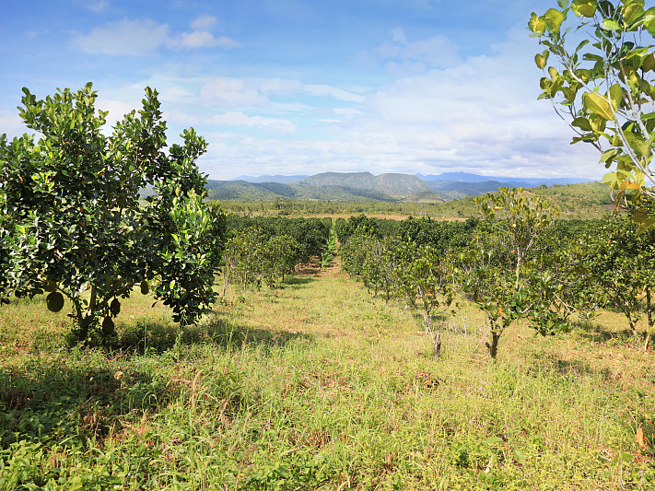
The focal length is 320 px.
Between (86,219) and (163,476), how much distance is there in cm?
511

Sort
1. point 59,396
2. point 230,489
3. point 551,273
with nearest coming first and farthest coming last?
point 230,489 < point 59,396 < point 551,273

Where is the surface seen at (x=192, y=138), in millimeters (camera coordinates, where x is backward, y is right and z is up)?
(-8201, -3435, 2738)

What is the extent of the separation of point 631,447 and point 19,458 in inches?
312

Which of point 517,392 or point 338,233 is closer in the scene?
point 517,392

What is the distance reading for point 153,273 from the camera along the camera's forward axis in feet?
24.3

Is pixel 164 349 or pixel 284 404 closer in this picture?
pixel 284 404

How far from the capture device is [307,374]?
6.76 m

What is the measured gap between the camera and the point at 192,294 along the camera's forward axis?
25.1ft

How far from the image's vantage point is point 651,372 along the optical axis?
8.70 m

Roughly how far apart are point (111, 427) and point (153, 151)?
6285mm

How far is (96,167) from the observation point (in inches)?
267

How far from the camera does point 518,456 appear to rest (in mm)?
4308

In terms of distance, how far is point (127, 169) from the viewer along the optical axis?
7.31 meters

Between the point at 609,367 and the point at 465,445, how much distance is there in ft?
27.6

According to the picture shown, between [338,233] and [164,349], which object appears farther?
[338,233]

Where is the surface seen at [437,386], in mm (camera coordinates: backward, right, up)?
(-6716, 2372, -3037)

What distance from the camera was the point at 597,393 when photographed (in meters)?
6.29

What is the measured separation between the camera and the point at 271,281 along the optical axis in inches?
1111

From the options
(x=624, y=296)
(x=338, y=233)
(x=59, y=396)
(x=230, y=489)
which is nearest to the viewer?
(x=230, y=489)

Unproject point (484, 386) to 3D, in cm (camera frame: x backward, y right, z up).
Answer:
(-639, 323, -290)

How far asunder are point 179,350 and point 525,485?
6813 millimetres

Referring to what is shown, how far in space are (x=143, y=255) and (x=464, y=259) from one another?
7.84 metres
